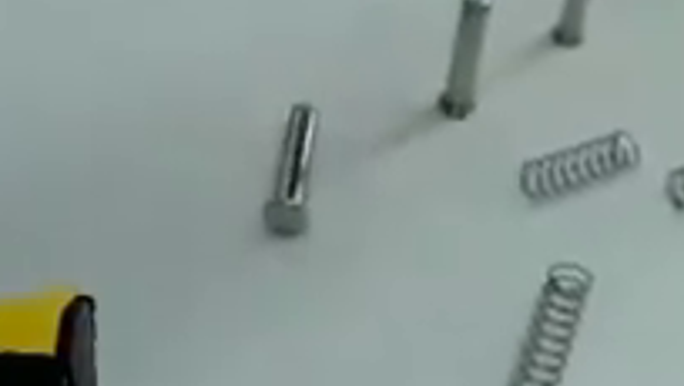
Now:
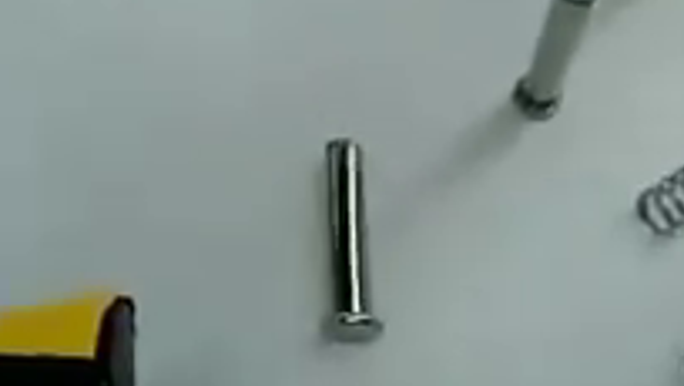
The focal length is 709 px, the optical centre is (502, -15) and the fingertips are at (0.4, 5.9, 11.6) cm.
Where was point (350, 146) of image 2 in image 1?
[311, 110]
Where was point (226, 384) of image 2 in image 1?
[179, 283]
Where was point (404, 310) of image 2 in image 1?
[329, 226]
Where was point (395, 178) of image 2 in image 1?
[339, 140]
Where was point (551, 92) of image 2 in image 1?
[467, 98]
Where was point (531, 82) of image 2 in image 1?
[451, 92]
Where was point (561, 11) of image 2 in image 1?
[465, 28]
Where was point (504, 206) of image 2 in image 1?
[418, 170]
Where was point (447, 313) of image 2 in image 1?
[361, 232]
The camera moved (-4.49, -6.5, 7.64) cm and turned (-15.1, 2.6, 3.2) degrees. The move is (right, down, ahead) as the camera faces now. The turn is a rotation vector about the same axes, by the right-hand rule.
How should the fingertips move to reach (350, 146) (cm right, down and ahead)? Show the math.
In image 1: (311, 110)
Lens distortion: small
Corrected for the turn = (311, 110) rotated by (15.1, -2.6, -3.2) degrees = (281, -66)
Parallax in y = -66 - 146 = -212 px
Pixels from centre = -66 - (-15) = -51 px
Depth = (focal length · move down - pixels from centre · move ahead) / parallax = (709 · (-6.5) - (-51) · 7.64) / (-212) = (-4608.5 - (-389.64)) / (-212) = -4218.86 / (-212) = 19.9 cm
Right of the camera ≈ -4.4 cm
Down from the camera ≈ 4.7 cm
Offset = (right, down, depth) - fingertips = (-4.4, 4.7, 19.9) - (0.4, 5.9, 11.6) = (-4.8, -1.2, 8.3) cm
Between the fingers? no
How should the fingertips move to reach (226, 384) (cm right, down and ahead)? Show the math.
In image 1: (179, 283)
Lens distortion: too large to triangulate
Depth by eye ≈ 15.5 cm
Right of the camera ≈ -7.3 cm
Down from the camera ≈ 10.5 cm
Offset = (right, down, depth) - fingertips = (-7.3, 10.5, 15.5) - (0.4, 5.9, 11.6) = (-7.7, 4.6, 3.9) cm
Between the fingers? no
